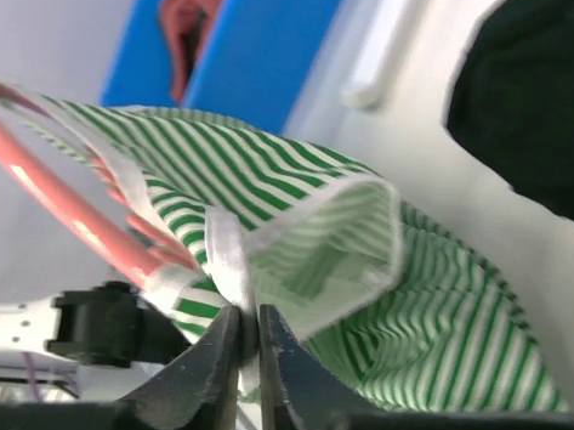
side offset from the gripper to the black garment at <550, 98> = 15.8 centimetres right
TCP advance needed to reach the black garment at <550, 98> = 14.1 centimetres
